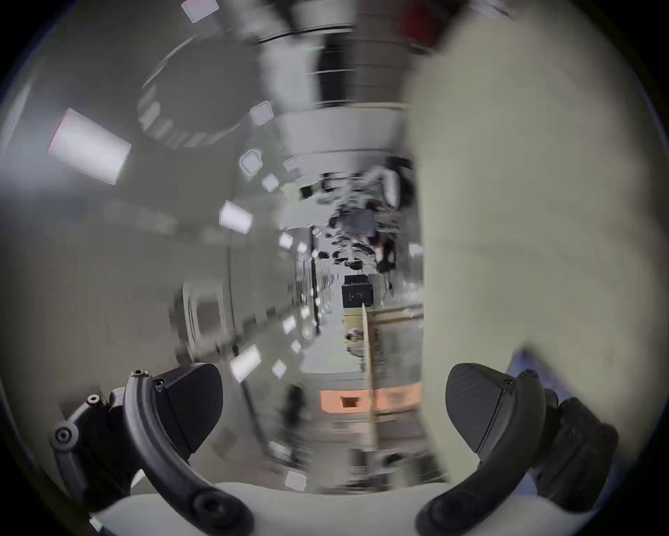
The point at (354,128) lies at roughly 250.7 cm from the camera.
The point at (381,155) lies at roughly 318.7 cm from the camera.
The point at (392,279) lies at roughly 406.7 cm from the camera.
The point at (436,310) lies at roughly 84.9 cm from the camera.
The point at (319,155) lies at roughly 320.5 cm from the camera.
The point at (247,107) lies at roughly 102.1 cm from the camera.
